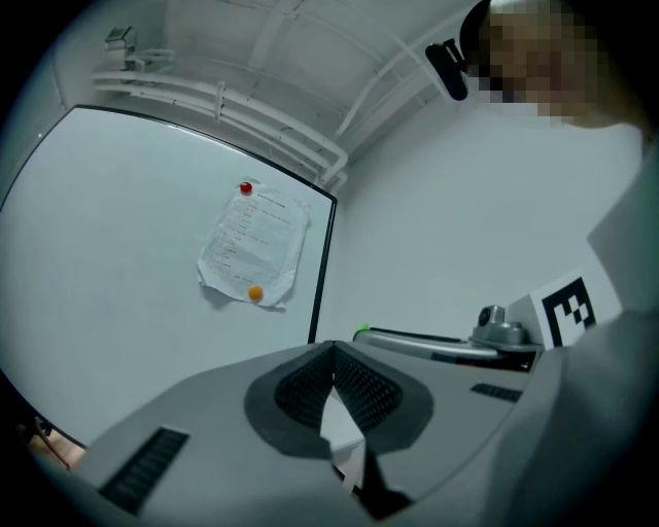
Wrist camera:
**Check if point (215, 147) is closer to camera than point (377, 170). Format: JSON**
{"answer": true}

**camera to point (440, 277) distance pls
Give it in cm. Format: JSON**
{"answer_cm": 75.9}

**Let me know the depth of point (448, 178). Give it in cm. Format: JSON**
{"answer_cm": 81.8}

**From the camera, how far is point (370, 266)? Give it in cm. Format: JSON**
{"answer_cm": 122.7}

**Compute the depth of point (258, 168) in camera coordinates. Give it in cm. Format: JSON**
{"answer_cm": 37.3}

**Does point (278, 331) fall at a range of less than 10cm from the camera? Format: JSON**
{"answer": false}

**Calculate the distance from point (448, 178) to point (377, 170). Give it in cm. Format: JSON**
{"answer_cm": 85.5}

